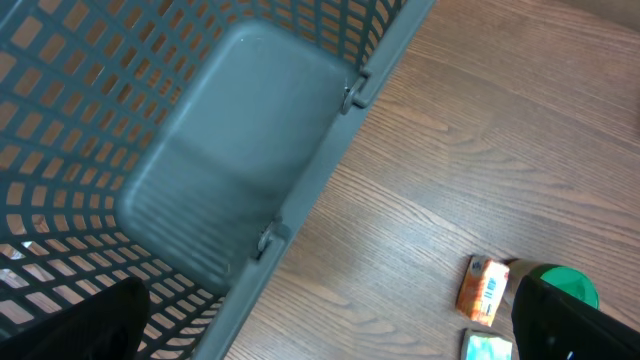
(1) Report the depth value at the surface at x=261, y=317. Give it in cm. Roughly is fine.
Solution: About 45cm from the camera.
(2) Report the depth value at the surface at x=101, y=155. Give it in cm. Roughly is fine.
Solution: About 39cm from the camera.
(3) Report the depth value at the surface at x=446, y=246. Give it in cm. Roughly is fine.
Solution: About 44cm from the camera.
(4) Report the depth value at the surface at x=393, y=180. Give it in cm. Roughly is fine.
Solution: About 46cm from the camera.
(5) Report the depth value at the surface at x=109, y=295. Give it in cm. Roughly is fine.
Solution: About 8cm from the camera.
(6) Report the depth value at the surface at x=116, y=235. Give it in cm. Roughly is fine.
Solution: About 42cm from the camera.
